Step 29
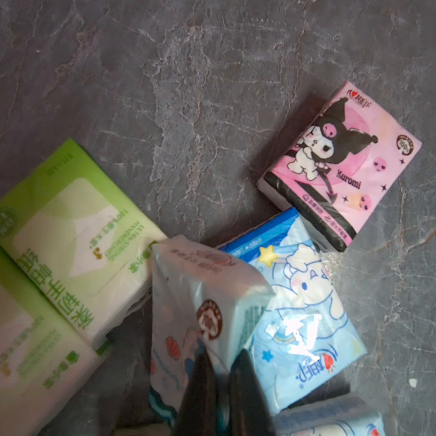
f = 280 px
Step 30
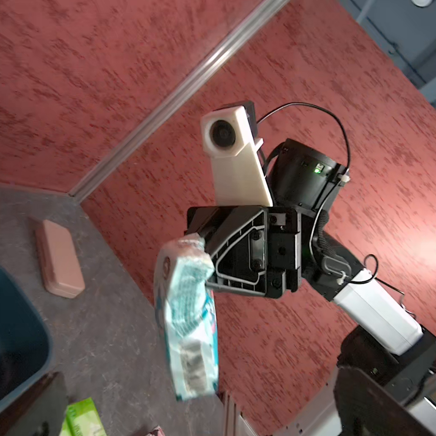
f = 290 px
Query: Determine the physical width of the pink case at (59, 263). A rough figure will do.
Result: approximately 7 centimeters
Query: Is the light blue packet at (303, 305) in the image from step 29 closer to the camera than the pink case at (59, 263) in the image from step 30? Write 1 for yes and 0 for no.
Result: 1
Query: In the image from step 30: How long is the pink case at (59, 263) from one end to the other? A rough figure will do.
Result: approximately 16 centimeters
